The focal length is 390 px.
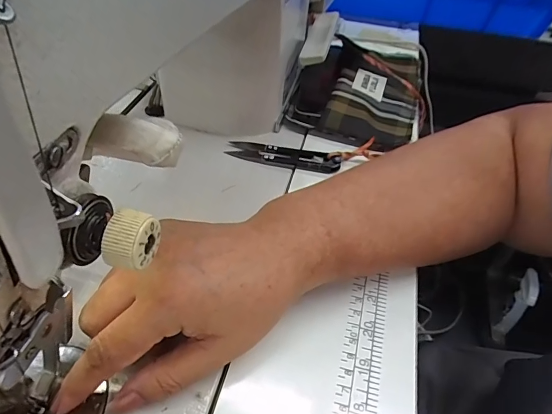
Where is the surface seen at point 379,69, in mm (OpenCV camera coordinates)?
(117, -156, 448)

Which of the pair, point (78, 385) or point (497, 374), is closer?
point (78, 385)

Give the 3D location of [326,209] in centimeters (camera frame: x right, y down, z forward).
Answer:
(3.1, 0.1, 24.2)

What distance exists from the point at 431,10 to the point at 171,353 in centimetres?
64.2

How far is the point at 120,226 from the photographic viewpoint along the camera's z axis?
126mm

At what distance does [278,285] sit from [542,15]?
1.953 feet

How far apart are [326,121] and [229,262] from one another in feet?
0.722

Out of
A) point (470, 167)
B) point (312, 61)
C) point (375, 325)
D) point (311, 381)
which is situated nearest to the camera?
point (311, 381)

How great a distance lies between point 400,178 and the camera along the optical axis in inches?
10.55

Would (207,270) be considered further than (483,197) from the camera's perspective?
No

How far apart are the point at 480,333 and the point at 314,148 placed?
35.28 inches

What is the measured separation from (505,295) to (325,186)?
0.900 meters

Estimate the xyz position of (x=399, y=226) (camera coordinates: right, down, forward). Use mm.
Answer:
(79, 12, 252)

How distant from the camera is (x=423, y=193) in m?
0.263

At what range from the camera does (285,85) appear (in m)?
0.381

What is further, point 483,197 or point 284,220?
point 483,197

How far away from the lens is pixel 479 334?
40.50 inches

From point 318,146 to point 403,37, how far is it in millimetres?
296

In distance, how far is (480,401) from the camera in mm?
363

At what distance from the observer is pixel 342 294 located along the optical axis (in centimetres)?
26.3

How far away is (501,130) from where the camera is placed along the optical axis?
0.297 metres

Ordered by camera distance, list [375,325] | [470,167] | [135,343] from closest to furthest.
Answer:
1. [135,343]
2. [375,325]
3. [470,167]

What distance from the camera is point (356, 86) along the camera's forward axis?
424 mm
